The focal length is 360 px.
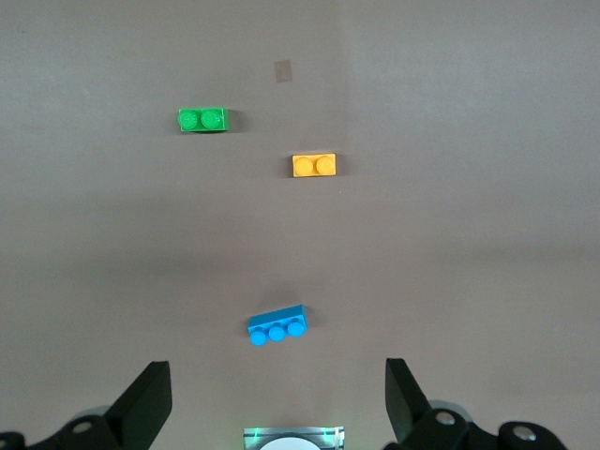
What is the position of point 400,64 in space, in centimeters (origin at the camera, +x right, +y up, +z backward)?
(14.5, 24.4, -53.5)

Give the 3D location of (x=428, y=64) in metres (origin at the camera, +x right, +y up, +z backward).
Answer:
(0.187, 0.245, -0.536)

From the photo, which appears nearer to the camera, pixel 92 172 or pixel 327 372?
pixel 92 172

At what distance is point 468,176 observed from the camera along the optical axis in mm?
580

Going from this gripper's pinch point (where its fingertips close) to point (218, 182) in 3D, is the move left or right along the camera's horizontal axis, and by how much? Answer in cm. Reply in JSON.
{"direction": "left", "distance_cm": 12.2}

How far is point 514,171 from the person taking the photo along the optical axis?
57.9 centimetres

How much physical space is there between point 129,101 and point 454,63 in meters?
0.487

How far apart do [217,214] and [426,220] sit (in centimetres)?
34.2

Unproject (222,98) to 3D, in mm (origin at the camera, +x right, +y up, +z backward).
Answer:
(-120, 195, -542)

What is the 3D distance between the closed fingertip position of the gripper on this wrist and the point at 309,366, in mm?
535

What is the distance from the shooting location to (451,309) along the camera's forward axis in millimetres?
641

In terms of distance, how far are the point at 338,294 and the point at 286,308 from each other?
0.094 m

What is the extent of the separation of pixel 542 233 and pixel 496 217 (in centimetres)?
8.8

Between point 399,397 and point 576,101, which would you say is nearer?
point 399,397

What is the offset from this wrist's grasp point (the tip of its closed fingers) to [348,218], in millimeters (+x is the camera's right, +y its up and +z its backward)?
(84, 79, -429)

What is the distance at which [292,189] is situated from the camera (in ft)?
1.902

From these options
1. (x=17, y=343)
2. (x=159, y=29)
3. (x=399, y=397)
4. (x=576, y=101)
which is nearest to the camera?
(x=399, y=397)

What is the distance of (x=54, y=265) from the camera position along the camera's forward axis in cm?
60.3

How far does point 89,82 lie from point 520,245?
2.398 ft

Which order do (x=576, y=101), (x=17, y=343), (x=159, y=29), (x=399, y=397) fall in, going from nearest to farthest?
(x=399, y=397) < (x=159, y=29) < (x=576, y=101) < (x=17, y=343)

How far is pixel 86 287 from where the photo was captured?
0.614 m

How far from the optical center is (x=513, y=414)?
27.64 inches

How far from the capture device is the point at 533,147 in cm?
57.0

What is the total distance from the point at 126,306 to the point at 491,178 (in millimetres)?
648

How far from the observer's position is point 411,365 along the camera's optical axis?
66.8 centimetres

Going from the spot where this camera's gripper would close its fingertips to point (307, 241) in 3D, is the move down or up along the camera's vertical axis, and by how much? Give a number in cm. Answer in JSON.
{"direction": "up", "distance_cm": 4.2}

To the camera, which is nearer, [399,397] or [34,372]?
[399,397]
